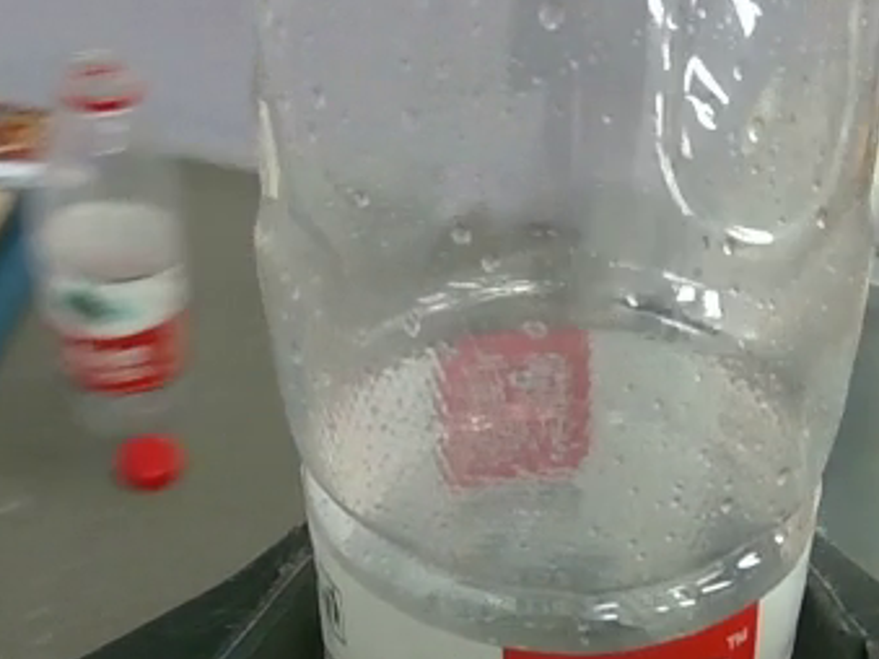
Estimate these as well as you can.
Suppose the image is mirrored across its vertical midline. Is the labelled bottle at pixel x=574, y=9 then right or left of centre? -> Left
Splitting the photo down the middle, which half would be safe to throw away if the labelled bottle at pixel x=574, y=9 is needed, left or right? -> Left
